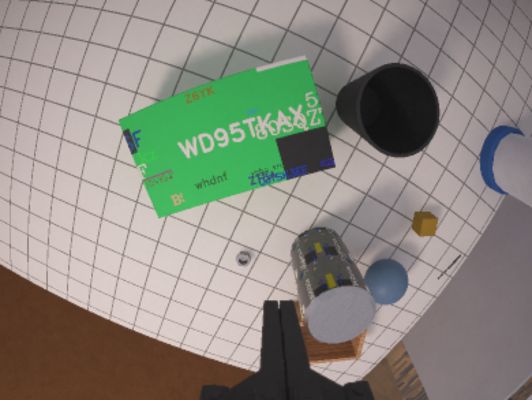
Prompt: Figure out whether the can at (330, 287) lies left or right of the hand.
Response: right

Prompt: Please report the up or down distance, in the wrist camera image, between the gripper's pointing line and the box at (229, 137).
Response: up 2.0 inches

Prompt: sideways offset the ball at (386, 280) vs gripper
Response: right 5.6 inches

